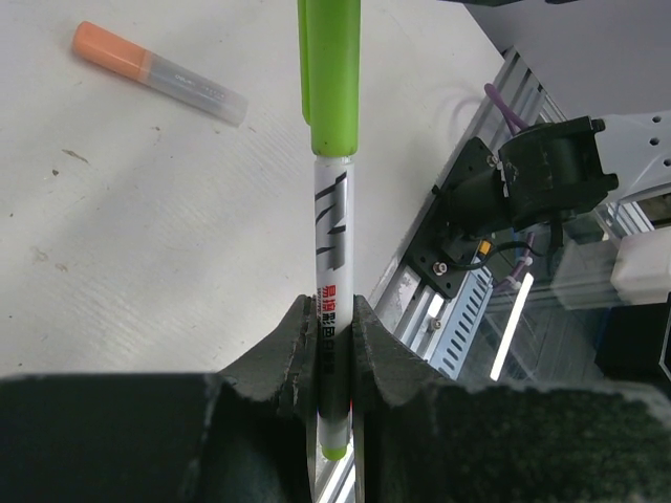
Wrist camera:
1. How far forward along the gripper's pointing direction does the lime green-capped marker at column 329, row 23 sit relative to the gripper's fingertips (cm)? Just the number.
0.9
